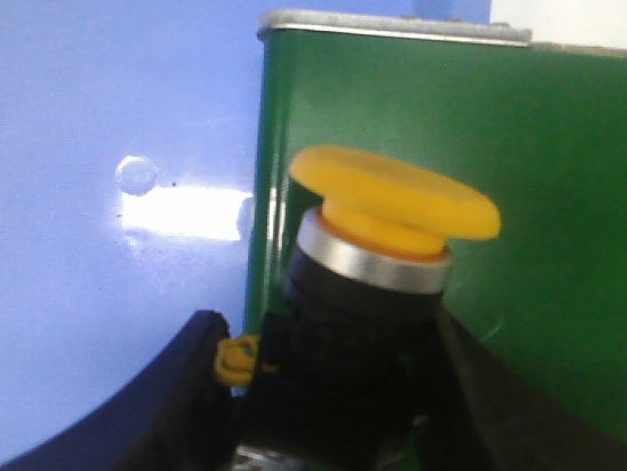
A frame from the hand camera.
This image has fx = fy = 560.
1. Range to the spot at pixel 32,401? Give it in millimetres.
233 millimetres
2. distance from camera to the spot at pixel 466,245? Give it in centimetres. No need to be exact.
17 centimetres
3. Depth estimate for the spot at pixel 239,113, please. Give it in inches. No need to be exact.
9 inches
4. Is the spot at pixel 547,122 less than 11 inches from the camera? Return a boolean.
true
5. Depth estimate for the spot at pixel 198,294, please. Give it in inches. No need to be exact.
9 inches
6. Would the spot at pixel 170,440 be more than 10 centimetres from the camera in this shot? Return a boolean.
false
